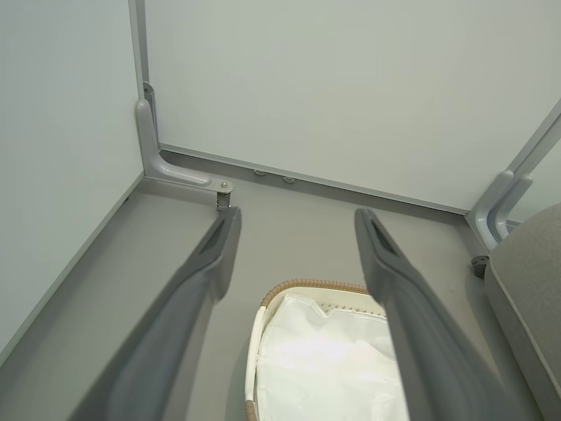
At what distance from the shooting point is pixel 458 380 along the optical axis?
53 mm

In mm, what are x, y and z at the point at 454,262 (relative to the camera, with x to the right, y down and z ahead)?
(481, 143, 770)

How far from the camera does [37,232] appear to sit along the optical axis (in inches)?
15.05

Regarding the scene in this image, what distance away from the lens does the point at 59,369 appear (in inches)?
17.13

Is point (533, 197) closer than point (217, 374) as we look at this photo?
No

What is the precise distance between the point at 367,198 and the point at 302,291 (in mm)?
535

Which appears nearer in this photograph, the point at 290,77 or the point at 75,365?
the point at 75,365

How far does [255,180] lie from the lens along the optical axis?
85.9cm

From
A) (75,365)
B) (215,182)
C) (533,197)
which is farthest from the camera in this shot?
(533,197)

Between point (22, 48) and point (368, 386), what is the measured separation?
0.636 m

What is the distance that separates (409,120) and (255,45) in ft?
1.308

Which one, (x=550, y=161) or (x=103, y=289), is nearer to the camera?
(x=103, y=289)

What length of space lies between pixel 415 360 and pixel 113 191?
61.1 cm

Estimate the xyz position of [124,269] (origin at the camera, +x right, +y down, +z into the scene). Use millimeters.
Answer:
(-310, 117, 577)

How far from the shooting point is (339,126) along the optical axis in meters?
0.699

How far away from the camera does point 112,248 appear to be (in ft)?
1.986

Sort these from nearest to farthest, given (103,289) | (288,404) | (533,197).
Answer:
(288,404) < (103,289) < (533,197)

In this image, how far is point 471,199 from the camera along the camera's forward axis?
811 mm

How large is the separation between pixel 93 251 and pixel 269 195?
0.443 meters

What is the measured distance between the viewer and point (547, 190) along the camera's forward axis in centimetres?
77.2

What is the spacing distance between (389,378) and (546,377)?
278 millimetres

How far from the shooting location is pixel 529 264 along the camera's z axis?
0.528 meters

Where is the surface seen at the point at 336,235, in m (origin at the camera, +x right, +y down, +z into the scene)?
(0.150, 0.066, 0.761)
